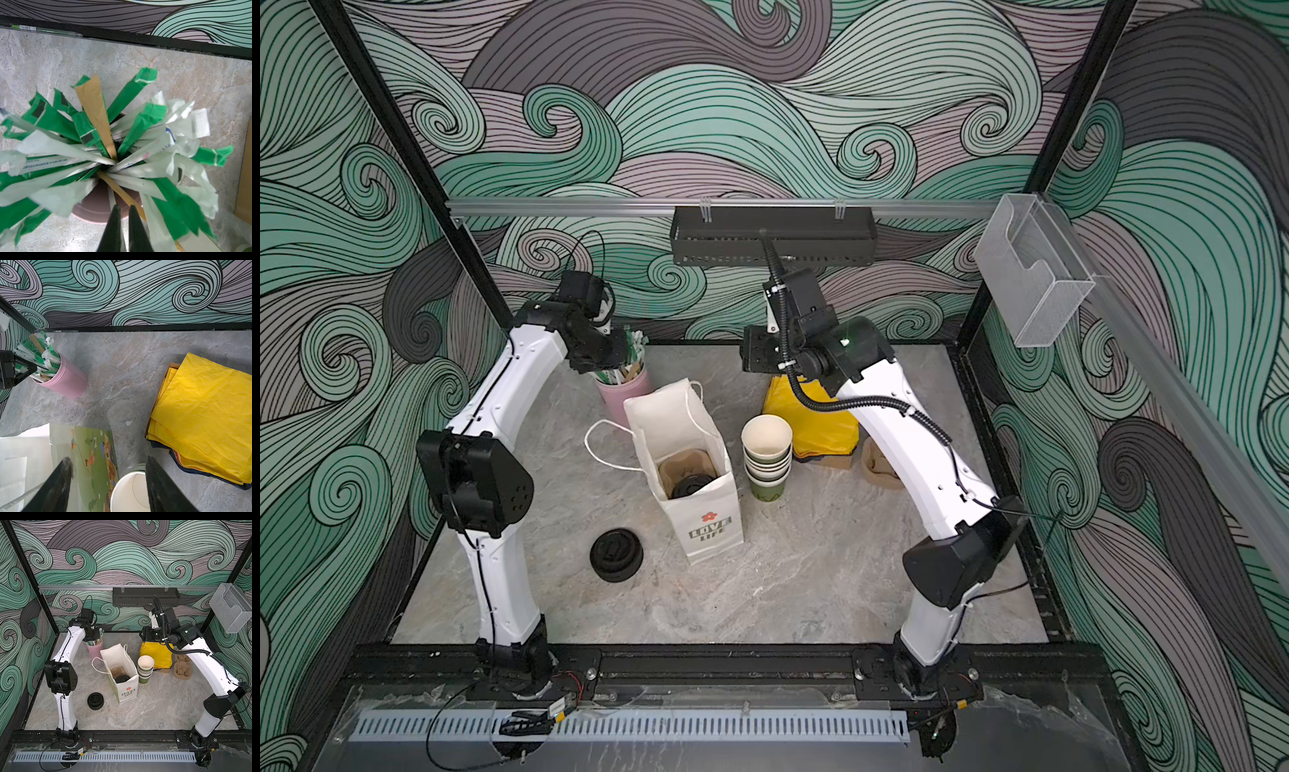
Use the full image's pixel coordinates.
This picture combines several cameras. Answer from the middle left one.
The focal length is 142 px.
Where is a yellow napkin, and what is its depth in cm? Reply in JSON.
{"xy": [216, 413], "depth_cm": 33.0}
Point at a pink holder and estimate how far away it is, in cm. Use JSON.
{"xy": [68, 382], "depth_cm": 44.1}
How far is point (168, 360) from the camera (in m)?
0.46
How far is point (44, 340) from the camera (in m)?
0.36
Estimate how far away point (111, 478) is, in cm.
33.7
